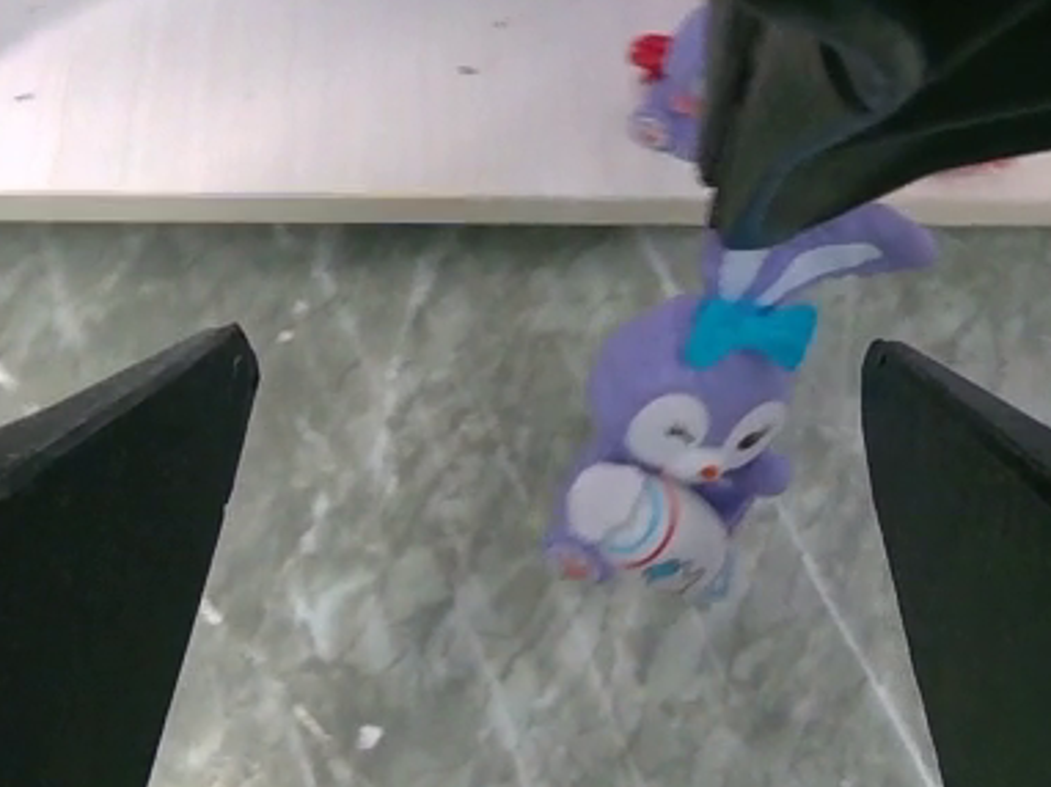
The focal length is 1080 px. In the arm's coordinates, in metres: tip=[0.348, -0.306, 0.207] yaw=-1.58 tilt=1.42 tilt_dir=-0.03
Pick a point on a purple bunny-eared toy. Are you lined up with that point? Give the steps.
Purple bunny-eared toy: pixel (691, 381)
Where the gripper would land if lowered straight down: (466, 629)
Error right in the image ≈ 0.026 m
Error up in the image ≈ 0.009 m
Image right, in the arm's axes = (cos(yaw), sin(yaw)) = (cos(-1.58), sin(-1.58)) = (-0.009, -1.000)
Image up, in the arm's axes = (-sin(yaw), cos(yaw)) = (1.000, -0.009)
Move = error right × image right + error up × image up = 0.026 × (-0.009, -1.000) + 0.009 × (1.000, -0.009) = (0.009, -0.026) m
Target = tip + move = (0.348, -0.306) + (0.009, -0.026) = (0.357, -0.332) m
Distance to move = √(0.009² + (-0.026)²) = 0.028 m
Lined up (within 0.02 m)? 0.028 ≥ 0.02, so no
